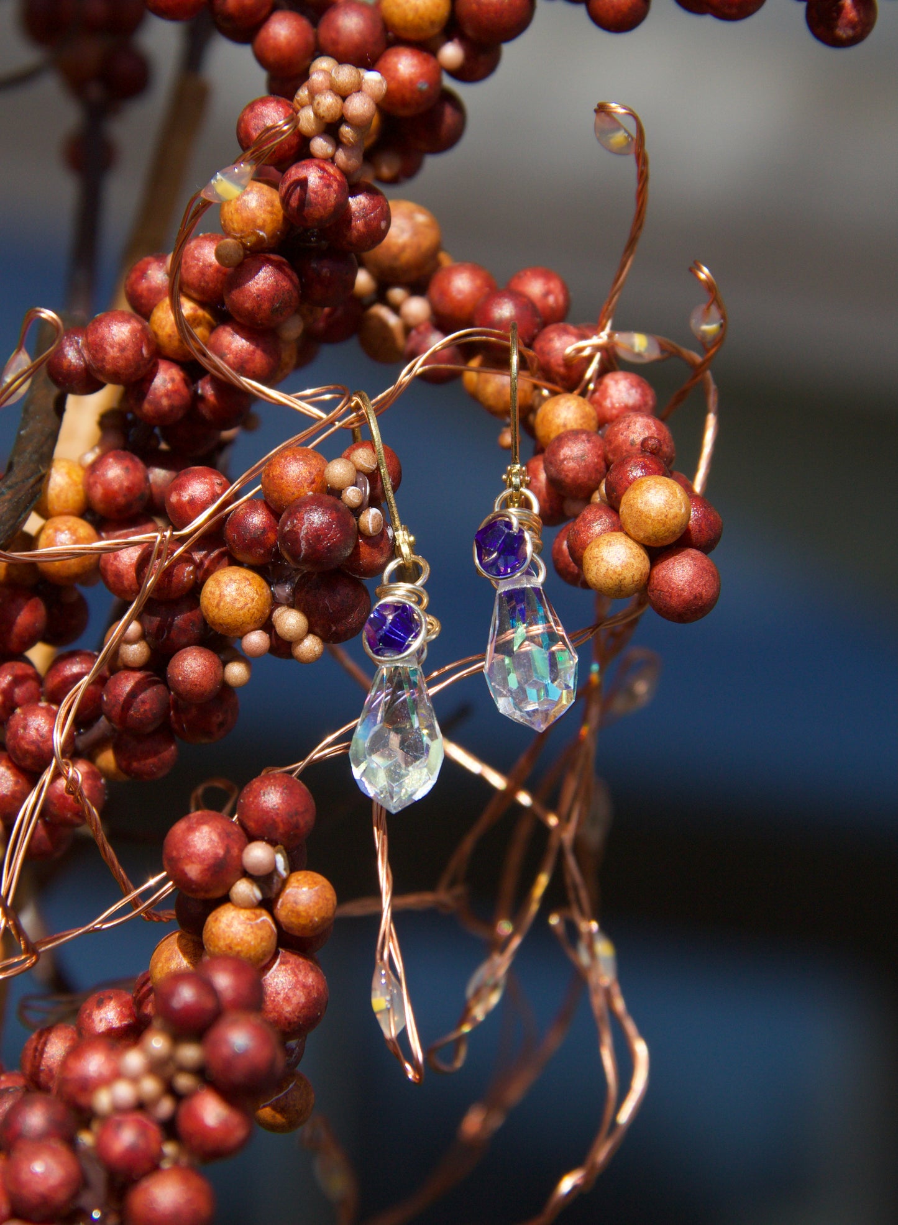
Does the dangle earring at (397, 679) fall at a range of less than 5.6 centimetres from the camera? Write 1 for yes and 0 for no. 0
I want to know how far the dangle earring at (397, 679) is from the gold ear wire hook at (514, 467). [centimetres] About 2.0 centimetres.
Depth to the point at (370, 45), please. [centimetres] About 13.4 centimetres.
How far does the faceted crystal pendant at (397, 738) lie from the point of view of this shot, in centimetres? About 12.2 centimetres.
